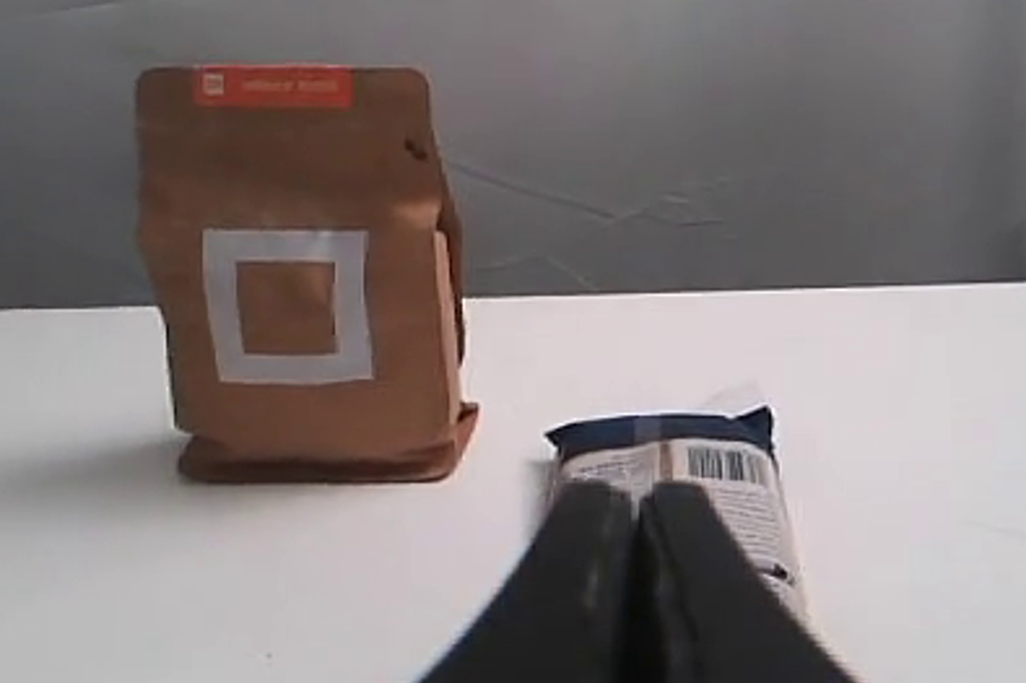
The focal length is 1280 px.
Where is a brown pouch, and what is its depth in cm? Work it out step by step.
Pixel: (297, 216)
Endpoints: (285, 65), (321, 479)
Size in pixels = √((321 − 285)² + (479 − 65)²) = 416 px
Physical size ≈ 18.6 cm
Distance = focal length × physical size ÷ size in pixels = 1280 × 18.6 ÷ 416 = 57.2 cm
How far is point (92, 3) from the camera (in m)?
0.95
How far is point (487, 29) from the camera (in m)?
0.96
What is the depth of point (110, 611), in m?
0.50
